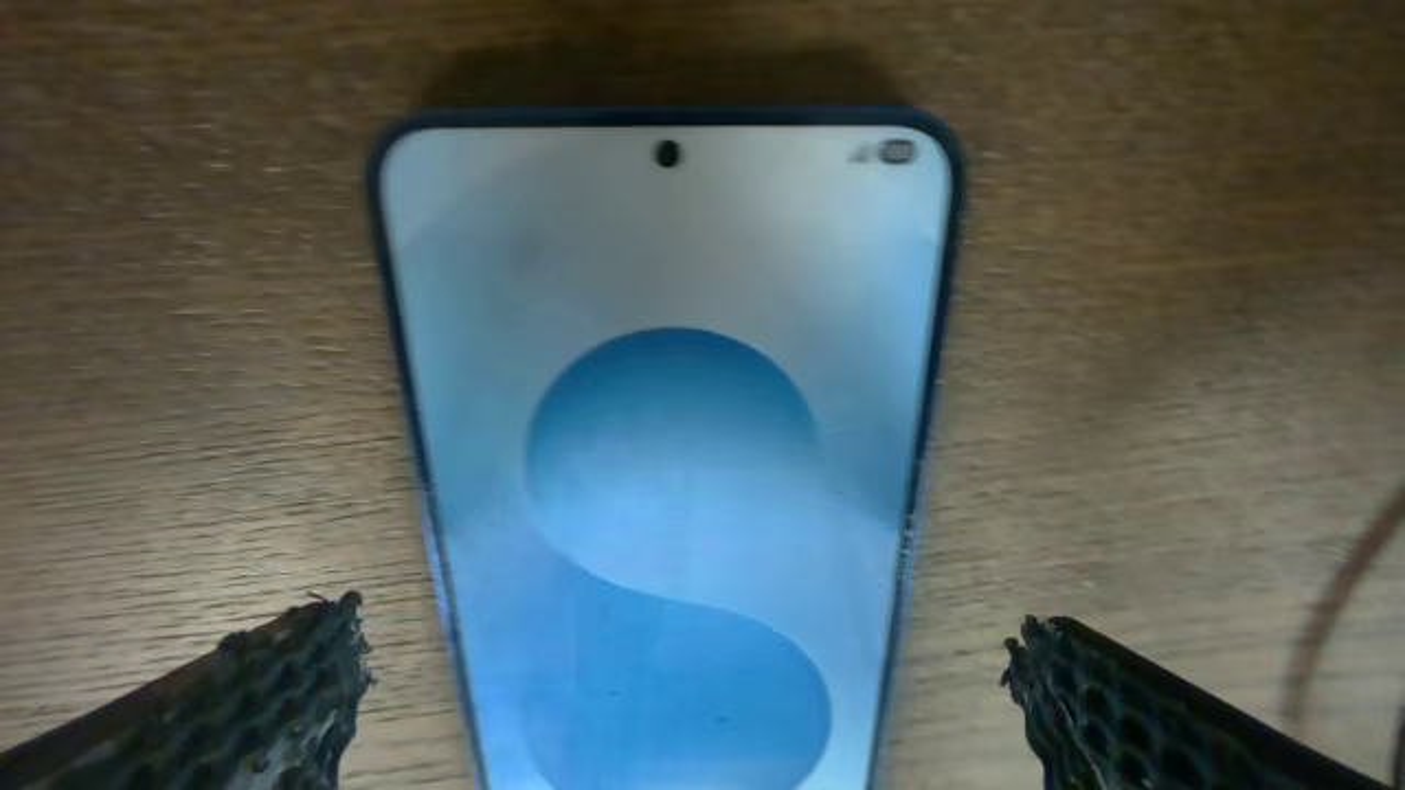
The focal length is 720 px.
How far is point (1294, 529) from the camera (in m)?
0.128
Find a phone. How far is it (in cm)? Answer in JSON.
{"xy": [666, 271], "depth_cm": 9.4}
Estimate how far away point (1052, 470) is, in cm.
12.0
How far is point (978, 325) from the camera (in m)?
0.109
